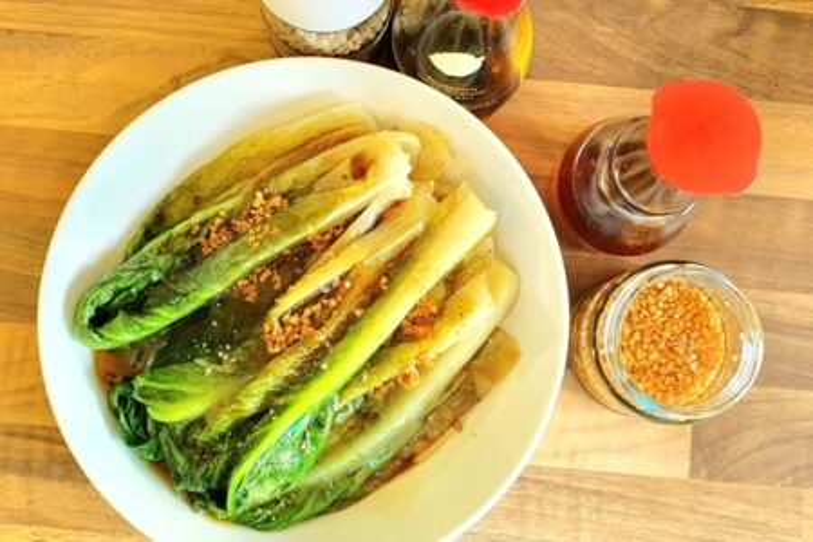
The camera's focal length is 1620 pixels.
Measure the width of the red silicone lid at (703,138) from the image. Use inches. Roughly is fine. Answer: The red silicone lid at (703,138) measures 2 in across.
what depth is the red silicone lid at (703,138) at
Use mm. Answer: The range from the camera to the red silicone lid at (703,138) is 559 mm.
